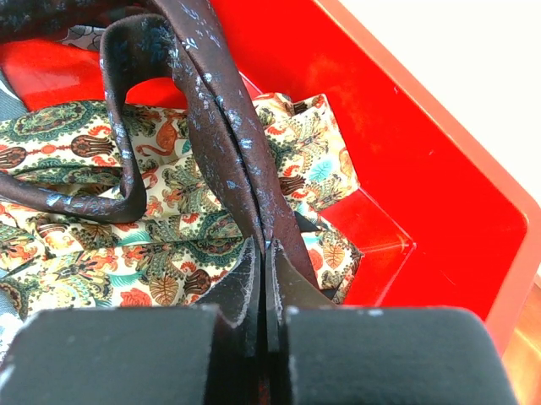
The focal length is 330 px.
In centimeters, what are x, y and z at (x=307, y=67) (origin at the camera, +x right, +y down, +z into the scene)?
(2.2, -7.9, 19.1)

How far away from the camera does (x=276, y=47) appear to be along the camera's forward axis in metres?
0.195

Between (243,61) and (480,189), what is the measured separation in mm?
162

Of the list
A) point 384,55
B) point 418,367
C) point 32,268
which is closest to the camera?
point 418,367

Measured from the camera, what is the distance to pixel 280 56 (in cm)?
19.8

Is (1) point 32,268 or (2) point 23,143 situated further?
(2) point 23,143

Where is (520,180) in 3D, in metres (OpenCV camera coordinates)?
(0.229, -0.021, 0.297)

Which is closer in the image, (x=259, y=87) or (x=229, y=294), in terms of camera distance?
(x=229, y=294)

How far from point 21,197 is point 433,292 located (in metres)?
0.207

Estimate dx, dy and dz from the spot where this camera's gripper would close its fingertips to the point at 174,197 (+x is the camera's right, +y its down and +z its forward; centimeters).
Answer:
(-4.6, -2.4, 1.9)

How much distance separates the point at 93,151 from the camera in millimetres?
154

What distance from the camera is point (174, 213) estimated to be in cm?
16.6

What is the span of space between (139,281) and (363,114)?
0.145m

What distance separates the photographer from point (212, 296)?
8.6 centimetres

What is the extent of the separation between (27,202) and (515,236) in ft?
0.745

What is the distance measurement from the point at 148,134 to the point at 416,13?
28.6 centimetres

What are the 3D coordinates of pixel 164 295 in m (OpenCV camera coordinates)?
(-0.045, 0.040, 0.142)

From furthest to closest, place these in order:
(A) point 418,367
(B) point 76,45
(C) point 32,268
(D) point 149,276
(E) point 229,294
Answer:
(B) point 76,45
(D) point 149,276
(C) point 32,268
(E) point 229,294
(A) point 418,367

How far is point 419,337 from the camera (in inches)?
1.27

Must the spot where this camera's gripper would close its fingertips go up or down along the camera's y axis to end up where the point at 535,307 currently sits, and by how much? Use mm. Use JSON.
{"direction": "down", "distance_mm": 51}

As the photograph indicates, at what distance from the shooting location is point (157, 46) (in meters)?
0.144

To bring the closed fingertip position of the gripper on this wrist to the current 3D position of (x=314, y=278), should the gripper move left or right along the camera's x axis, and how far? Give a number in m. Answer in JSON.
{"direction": "right", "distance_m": 0.025}

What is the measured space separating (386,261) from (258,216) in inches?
5.01

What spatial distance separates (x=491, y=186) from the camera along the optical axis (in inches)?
6.58

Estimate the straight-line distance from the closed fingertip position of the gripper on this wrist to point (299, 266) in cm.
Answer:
1.8

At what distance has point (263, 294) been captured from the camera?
9.0 cm

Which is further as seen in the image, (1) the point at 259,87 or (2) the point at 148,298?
(1) the point at 259,87
